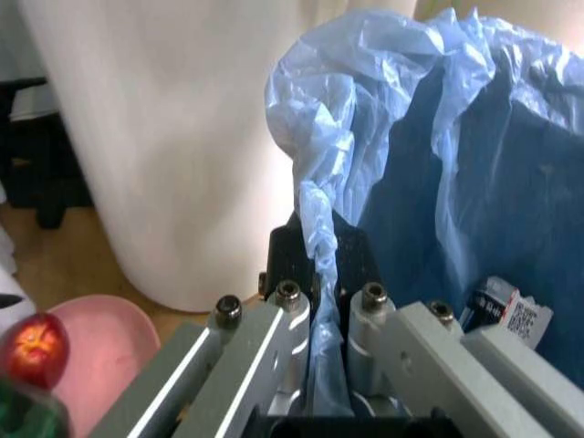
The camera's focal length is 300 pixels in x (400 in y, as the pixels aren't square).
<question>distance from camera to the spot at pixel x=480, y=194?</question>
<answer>Maybe 19.6cm.</answer>
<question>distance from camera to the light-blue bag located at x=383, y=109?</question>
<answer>Maybe 12.2cm.</answer>
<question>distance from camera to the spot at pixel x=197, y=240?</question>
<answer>Maybe 37.4cm.</answer>
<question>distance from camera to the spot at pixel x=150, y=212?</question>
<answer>Maybe 35.1cm.</answer>
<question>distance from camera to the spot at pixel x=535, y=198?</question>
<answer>Maybe 18.6cm.</answer>
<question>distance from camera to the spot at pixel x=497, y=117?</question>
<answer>Maybe 16.9cm.</answer>
